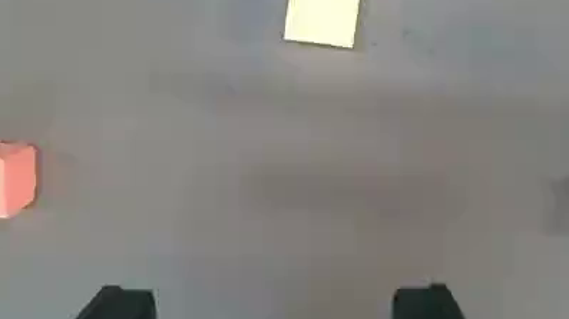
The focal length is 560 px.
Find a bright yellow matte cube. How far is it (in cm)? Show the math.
Location: (323, 13)
Opposite edges: (289, 4), (357, 13)
Size in pixels = sqrt((357 - 289)^2 + (13 - 4)^2) = 69 px
Actual size: about 6.0 cm
Depth = focal length * actual size / size in pixels = 560 * 6.0 / 69 = 48.7 cm
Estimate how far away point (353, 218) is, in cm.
58.5
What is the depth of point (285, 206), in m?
0.585
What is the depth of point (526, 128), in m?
0.563
